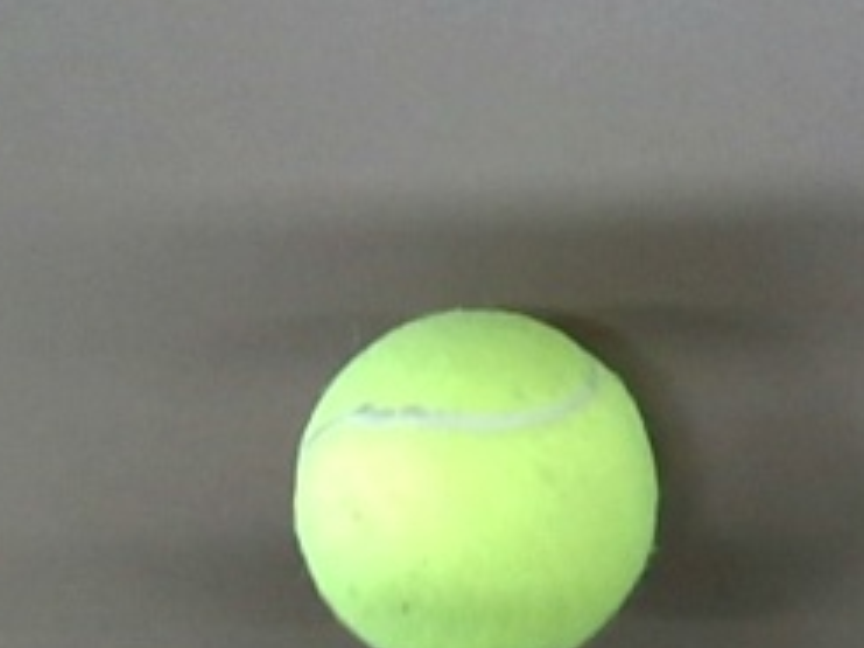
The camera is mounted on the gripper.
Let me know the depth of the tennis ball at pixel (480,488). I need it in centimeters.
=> Approximately 24.0 cm.
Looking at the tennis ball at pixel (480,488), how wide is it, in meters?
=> Approximately 0.067 m.
